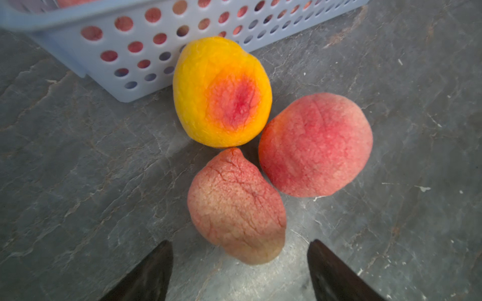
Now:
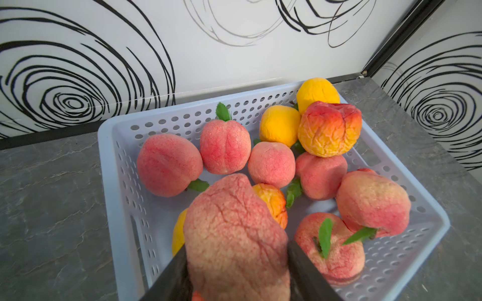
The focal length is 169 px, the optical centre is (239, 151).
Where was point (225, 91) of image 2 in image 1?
out of view
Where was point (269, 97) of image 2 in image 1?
out of view
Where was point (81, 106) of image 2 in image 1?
out of view
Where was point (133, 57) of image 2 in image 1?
out of view
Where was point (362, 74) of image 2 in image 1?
out of view
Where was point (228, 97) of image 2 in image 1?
out of view
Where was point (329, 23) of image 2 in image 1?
out of view
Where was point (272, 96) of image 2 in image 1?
out of view
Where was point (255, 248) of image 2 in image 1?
moved
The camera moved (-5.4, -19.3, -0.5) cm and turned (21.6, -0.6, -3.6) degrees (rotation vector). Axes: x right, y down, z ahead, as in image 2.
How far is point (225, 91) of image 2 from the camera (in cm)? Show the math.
Match in image 1: out of view, so can't triangulate
Depth ≈ 36.8 cm
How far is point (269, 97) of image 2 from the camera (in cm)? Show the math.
Match in image 1: out of view, so can't triangulate
Depth ≈ 26.9 cm
